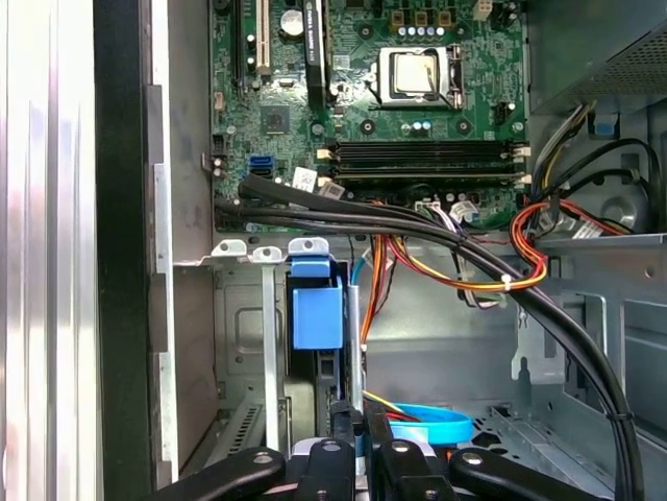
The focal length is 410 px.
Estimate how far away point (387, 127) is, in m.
0.322
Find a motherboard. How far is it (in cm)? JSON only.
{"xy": [355, 99], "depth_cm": 32.1}
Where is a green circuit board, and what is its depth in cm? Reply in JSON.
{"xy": [267, 119], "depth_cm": 31.9}
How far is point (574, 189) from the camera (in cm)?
33.1
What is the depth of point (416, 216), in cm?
26.6
